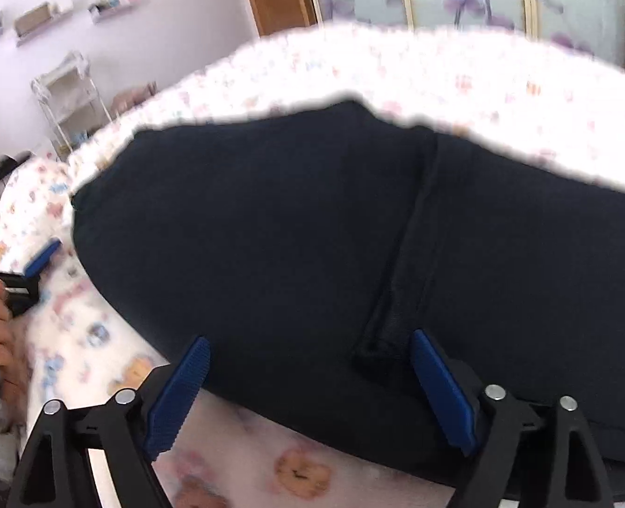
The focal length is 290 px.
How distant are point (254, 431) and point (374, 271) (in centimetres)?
9.1

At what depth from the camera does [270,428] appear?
105 millimetres

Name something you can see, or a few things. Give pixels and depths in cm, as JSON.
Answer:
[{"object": "pants", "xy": [311, 244], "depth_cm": 15.1}]

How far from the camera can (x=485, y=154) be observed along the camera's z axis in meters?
0.163

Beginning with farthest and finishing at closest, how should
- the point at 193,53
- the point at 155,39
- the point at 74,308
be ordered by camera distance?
the point at 193,53, the point at 155,39, the point at 74,308

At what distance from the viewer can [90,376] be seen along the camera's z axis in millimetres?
120

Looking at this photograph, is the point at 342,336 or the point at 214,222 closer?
the point at 342,336

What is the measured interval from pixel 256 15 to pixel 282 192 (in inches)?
134.13

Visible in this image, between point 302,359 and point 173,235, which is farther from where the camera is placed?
point 173,235

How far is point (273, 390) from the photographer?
10.7cm

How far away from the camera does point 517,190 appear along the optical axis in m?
0.142

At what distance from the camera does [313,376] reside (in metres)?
0.108

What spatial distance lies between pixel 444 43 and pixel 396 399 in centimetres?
93.4

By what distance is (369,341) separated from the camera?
112 millimetres

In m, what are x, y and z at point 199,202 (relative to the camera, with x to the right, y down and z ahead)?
(-0.081, -0.038, 0.196)

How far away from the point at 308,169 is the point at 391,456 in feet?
0.572

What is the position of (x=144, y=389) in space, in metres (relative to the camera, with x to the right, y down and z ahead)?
(-0.051, 0.041, 0.069)

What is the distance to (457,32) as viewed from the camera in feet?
2.366
